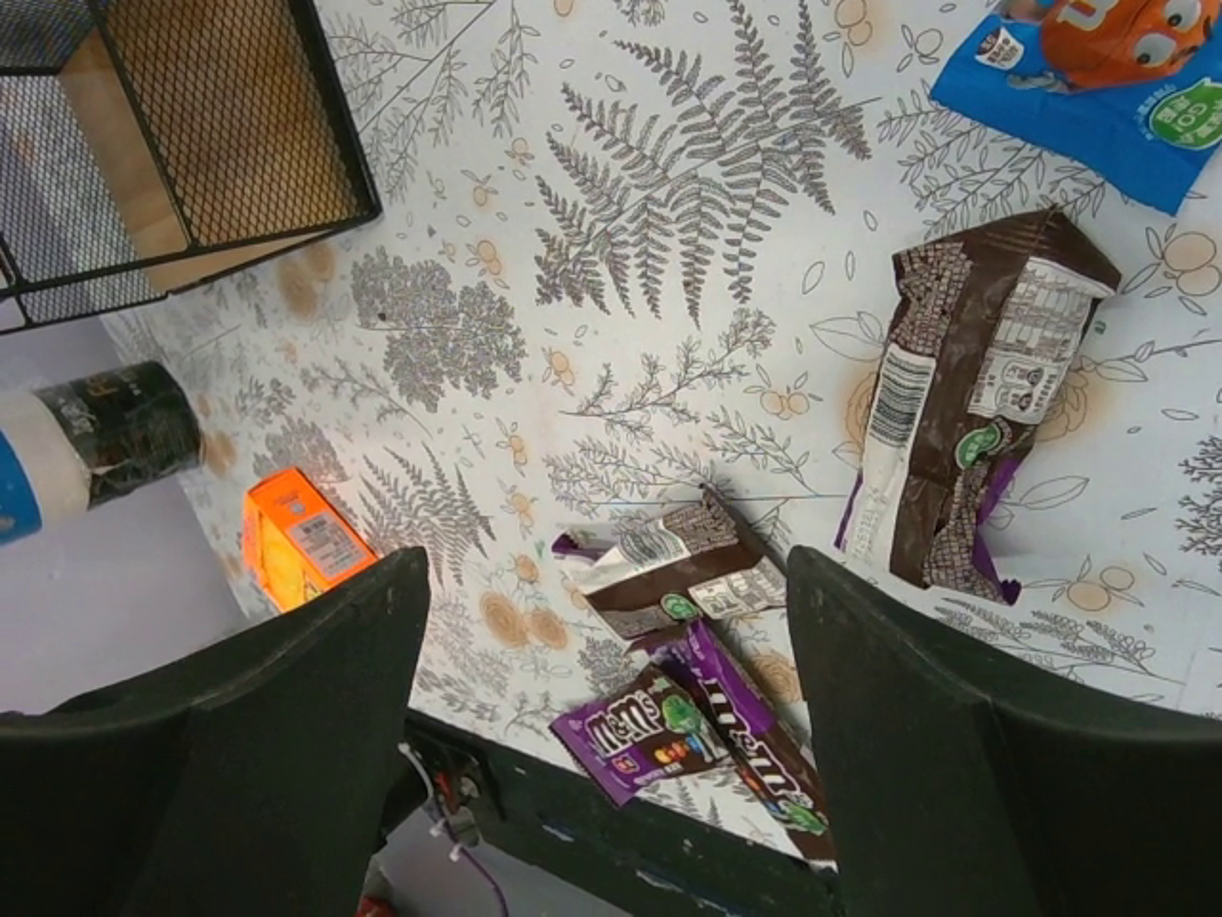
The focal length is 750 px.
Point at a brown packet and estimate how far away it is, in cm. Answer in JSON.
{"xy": [999, 297], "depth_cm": 19.5}
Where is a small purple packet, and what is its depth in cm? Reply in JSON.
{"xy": [638, 736], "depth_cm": 38.7}
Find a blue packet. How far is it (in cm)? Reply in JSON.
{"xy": [1104, 85], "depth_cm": 16.6}
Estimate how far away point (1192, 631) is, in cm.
21.9
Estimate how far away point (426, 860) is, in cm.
76.1
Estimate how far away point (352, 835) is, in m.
0.107
